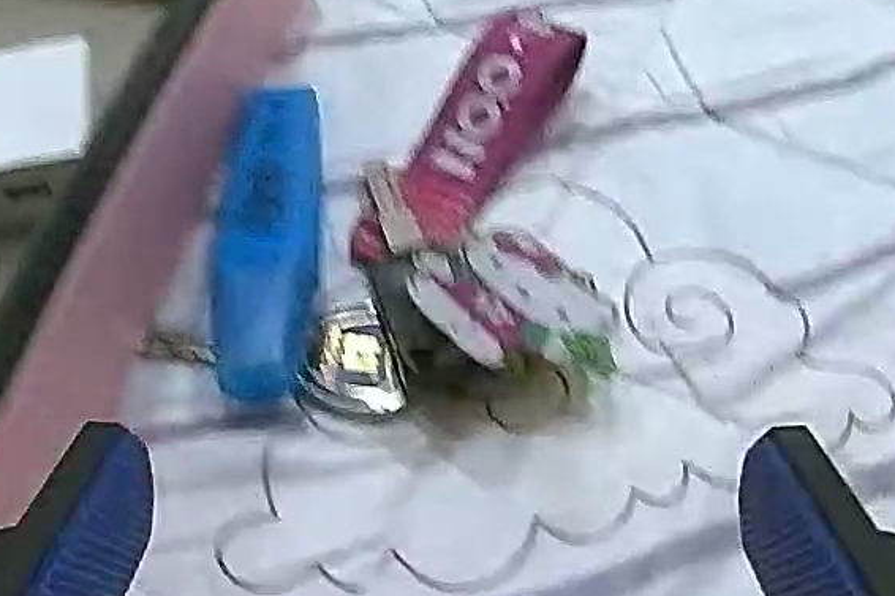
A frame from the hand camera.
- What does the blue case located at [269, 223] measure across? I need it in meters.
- The width of the blue case located at [269, 223] is 0.025 meters.
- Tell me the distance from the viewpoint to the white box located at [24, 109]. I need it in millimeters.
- The distance between the lens and the white box located at [24, 109] is 243 millimeters.
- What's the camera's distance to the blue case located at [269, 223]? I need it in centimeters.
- Measured from the camera, the blue case located at [269, 223] is 23.2 centimeters away.
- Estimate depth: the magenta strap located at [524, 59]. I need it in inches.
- The distance from the camera to the magenta strap located at [524, 59] is 10.7 inches.
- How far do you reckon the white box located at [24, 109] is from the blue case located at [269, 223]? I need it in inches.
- The white box located at [24, 109] and the blue case located at [269, 223] are 3.0 inches apart.
